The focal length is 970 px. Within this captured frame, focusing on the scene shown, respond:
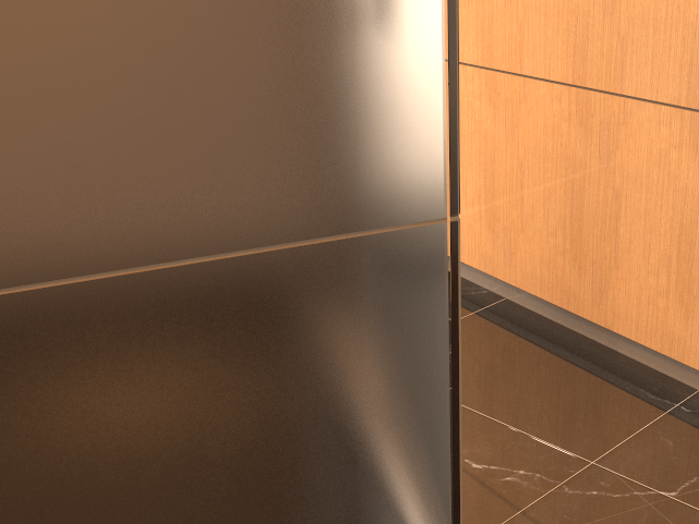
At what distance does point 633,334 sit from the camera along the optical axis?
5.15 ft

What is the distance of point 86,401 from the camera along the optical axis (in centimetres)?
184

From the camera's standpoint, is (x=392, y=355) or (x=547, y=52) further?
(x=392, y=355)

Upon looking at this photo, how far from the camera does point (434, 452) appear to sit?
216cm

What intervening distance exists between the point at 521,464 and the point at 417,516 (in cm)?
38

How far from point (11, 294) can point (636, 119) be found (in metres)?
1.09

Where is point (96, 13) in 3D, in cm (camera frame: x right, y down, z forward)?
(-41, -40, 164)

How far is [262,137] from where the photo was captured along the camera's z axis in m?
1.79

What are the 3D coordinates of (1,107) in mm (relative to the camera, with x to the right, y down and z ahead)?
(-559, -248, 1632)

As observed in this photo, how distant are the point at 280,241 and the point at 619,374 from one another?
2.24 ft

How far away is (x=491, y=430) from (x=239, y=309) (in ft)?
1.91

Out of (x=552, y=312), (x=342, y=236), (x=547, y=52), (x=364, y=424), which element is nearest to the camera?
(x=547, y=52)

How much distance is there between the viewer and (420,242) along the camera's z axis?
198cm

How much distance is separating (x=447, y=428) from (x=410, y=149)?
651 millimetres

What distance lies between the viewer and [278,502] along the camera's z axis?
2054 millimetres

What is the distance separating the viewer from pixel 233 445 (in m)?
1.97

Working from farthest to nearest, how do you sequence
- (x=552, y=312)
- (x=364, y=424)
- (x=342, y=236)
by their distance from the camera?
(x=364, y=424) > (x=342, y=236) > (x=552, y=312)

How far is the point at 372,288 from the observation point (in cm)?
197

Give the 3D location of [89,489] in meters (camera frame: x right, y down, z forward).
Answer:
(-0.50, 0.44, 1.90)

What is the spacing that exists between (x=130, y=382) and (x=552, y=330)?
31.4 inches

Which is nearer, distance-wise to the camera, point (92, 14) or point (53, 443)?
point (92, 14)

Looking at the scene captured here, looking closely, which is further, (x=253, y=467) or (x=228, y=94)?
(x=253, y=467)

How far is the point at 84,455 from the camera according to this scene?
187cm
